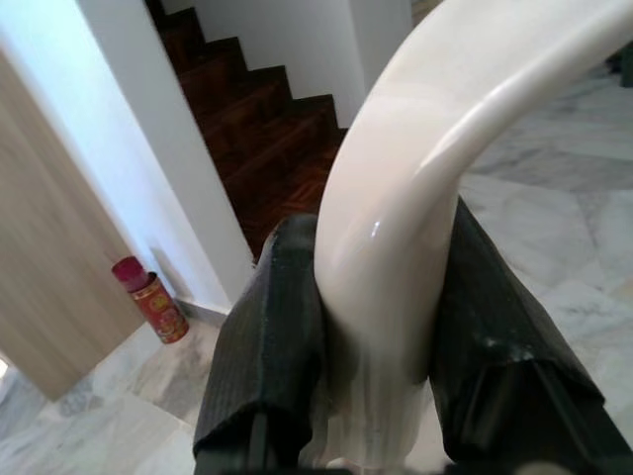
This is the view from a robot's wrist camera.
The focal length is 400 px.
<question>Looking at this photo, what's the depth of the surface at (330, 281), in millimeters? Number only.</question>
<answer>61</answer>
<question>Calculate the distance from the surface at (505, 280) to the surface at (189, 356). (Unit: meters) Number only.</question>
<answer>1.22</answer>
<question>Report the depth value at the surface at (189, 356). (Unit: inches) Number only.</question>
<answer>45</answer>
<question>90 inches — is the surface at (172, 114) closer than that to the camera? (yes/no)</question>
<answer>yes</answer>
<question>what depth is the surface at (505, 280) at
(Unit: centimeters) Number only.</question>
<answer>6</answer>
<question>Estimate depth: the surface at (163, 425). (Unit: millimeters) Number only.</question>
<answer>975</answer>
